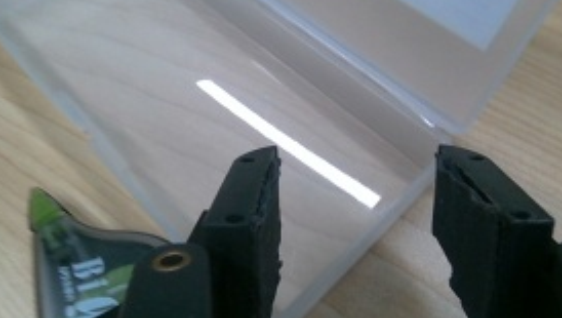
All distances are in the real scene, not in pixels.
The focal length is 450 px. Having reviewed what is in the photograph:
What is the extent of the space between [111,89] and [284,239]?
0.084 m

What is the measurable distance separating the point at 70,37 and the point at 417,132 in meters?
0.135

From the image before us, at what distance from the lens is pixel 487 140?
13.9cm

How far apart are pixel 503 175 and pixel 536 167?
66 millimetres

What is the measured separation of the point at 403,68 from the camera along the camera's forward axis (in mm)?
156

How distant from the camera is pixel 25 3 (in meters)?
0.190

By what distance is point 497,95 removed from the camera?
14.7 cm

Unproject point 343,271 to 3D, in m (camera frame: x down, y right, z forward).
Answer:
(0.031, 0.018, 0.123)

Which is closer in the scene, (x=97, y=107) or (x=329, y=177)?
(x=329, y=177)

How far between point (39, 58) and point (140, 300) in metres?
0.145

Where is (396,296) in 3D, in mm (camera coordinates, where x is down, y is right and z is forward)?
(37, 31, 118)

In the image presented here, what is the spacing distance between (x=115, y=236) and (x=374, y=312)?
0.074 m

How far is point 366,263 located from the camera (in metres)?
0.124

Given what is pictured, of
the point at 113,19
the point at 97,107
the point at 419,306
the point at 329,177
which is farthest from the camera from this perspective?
the point at 113,19

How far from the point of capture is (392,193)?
0.436 feet

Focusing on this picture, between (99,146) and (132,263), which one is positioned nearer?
(132,263)

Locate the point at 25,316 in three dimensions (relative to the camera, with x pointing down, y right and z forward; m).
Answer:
(0.042, -0.068, 0.126)

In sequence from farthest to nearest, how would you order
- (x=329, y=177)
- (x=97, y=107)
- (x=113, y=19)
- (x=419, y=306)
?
(x=113, y=19)
(x=97, y=107)
(x=329, y=177)
(x=419, y=306)

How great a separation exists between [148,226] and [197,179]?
0.020 metres

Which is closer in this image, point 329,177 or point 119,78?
point 329,177

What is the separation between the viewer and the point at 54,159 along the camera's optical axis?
0.150 m

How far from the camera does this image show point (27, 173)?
0.149 meters

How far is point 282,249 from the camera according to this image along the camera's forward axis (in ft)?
0.420
